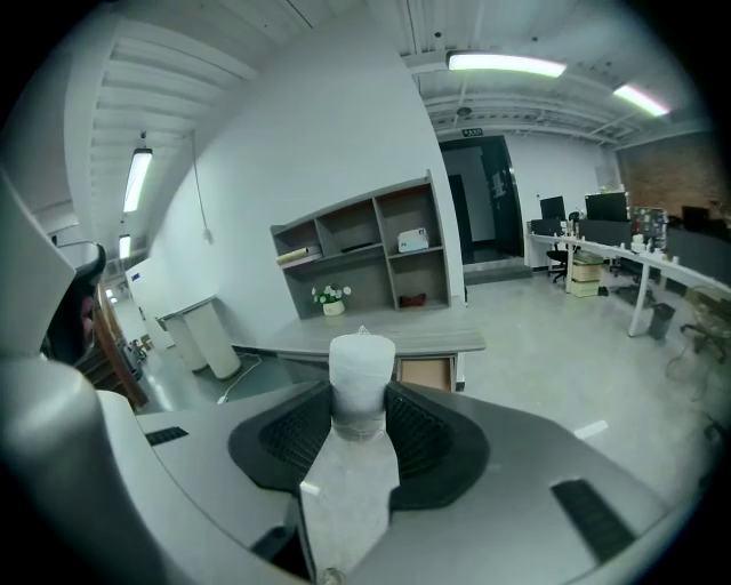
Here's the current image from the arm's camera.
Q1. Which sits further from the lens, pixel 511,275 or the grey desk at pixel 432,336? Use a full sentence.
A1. In this photo, of the grey desk at pixel 432,336 and pixel 511,275, the more distant one is pixel 511,275.

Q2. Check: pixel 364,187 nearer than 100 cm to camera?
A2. yes

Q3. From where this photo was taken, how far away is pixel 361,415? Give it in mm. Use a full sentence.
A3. The depth of pixel 361,415 is 103 mm.

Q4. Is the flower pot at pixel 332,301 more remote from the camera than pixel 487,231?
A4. no

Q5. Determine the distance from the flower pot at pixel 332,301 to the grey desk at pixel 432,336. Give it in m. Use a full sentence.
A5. The distance separating the flower pot at pixel 332,301 and the grey desk at pixel 432,336 is roughly 0.571 m.

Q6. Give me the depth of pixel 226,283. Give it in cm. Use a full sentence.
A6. Pixel 226,283 lies at roughly 130.0 cm from the camera.

